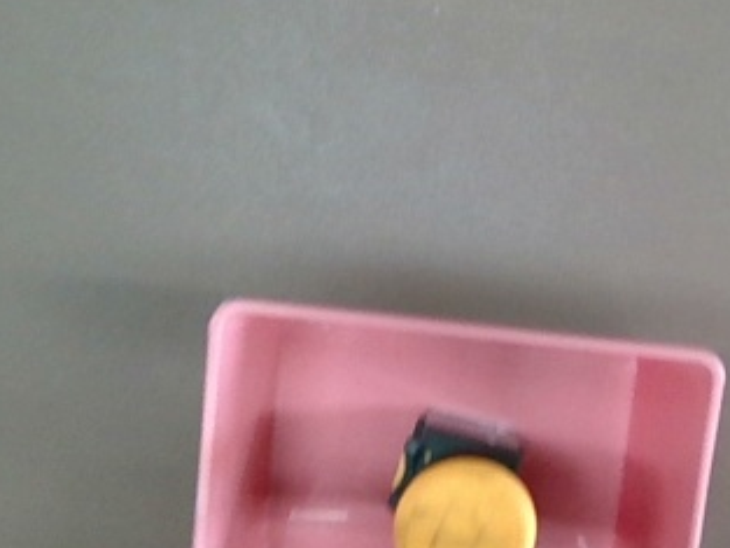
[request] Find the distance between the spot at pixel column 413, row 308 and the camera.
[reply] The spot at pixel column 413, row 308 sits about 12.6 inches away.
[request] What's the distance from my viewpoint to the spot at pixel column 700, row 287?
[reply] Maybe 12.3 inches.
[request] Please identify which of the orange-yellow button at column 462, row 530 and the spot at pixel column 677, row 274 is nearest the camera.
[reply] Pretty sure it's the orange-yellow button at column 462, row 530.
[request] How much farther from the viewer is the spot at pixel column 45, row 143 than the spot at pixel column 420, row 460?
[reply] Something like 1.8 inches.
[request] Estimate the distance that separates the orange-yellow button at column 462, row 530 and the spot at pixel column 700, row 287.
[reply] Estimated: 5.3 inches.
[request] Distance of the spot at pixel column 537, row 176 from the lens?
[reply] Roughly 12.4 inches from the viewpoint.
[request] Judging from the image, how far is the spot at pixel column 413, row 308 from the spot at pixel column 378, row 542?
[reply] Estimated: 3.4 inches.
